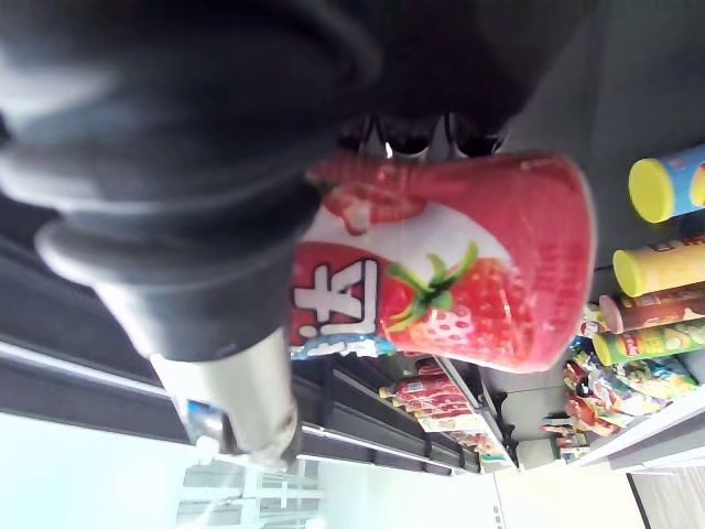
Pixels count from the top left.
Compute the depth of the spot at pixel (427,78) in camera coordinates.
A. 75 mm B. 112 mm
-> A.
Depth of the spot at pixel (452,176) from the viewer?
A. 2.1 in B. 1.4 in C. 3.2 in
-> C.
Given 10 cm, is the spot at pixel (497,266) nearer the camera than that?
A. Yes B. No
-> A.
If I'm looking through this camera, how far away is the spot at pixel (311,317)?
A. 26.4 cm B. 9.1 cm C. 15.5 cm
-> B.
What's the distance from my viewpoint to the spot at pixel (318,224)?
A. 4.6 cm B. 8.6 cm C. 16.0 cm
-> B.
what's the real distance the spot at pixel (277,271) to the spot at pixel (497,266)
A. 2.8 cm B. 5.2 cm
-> B.
